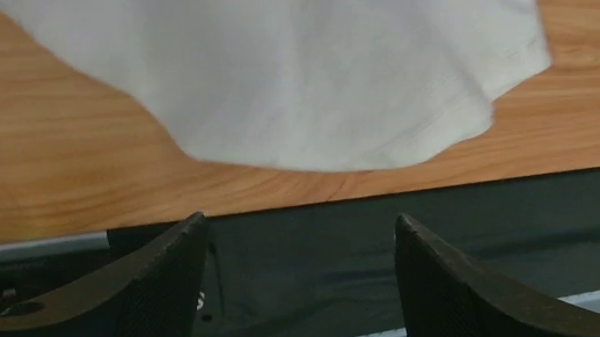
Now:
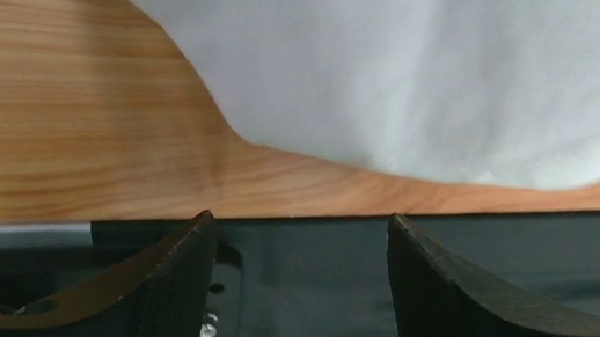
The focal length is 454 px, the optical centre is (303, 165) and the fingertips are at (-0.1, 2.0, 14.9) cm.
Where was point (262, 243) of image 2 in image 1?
[231, 234]
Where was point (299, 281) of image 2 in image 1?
[263, 262]
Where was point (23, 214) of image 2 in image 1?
[62, 229]
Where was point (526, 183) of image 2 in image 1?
[389, 165]
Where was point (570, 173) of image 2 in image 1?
[411, 153]
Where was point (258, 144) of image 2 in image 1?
[203, 160]
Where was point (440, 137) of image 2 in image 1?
[323, 140]
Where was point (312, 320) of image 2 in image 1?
[280, 294]
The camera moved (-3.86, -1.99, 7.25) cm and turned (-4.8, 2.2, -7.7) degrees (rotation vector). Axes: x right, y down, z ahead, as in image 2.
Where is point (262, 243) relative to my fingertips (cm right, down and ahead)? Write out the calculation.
In image 1: (231, 234)
Lens distortion: small
With the camera's turn undone = (231, 234) rotated by (4.8, -2.2, 7.7) degrees = (208, 185)
Parallax in y = 185 - 243 = -58 px
Pixels from centre = 185 - 165 = 20 px
Depth = (focal length * move down - pixels from centre * move ahead) / parallax = (454 * (-1.99) - 20 * 7.25) / (-58) = (-903.46 - 145) / (-58) = -1048.46 / (-58) = 18.1 cm
Right of the camera = (x - centre x) * depth / focal length = (262 - 303) * 18.1 / 454 = -1.6 cm
Down from the camera = (y - centre y) * depth / focal length = (243 - 165) * 18.1 / 454 = 3.1 cm
Offset = (right, down, depth) - fingertips = (-1.6, 3.1, 18.1) - (-0.1, 2.0, 14.9) = (-1.5, 1.1, 3.2) cm
Would closing now pinch that exact spot? no
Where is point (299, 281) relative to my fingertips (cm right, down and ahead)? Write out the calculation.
In image 1: (263, 262)
Lens distortion: small
With the camera's turn undone = (263, 262) rotated by (4.8, -2.2, 7.7) degrees = (236, 216)
Parallax in y = 216 - 281 = -65 px
Pixels from centre = 216 - 165 = 51 px
Depth = (focal length * move down - pixels from centre * move ahead) / parallax = (454 * (-1.99) - 51 * 7.25) / (-65) = (-903.46 - 369.75) / (-65) = -1273.21 / (-65) = 19.6 cm
Right of the camera = (x - centre x) * depth / focal length = (299 - 303) * 19.6 / 454 = -0.2 cm
Down from the camera = (y - centre y) * depth / focal length = (281 - 165) * 19.6 / 454 = 5.0 cm
Offset = (right, down, depth) - fingertips = (-0.2, 5.0, 19.6) - (-0.1, 2.0, 14.9) = (-0.1, 3.0, 4.7) cm
Would closing now pinch that exact spot? no
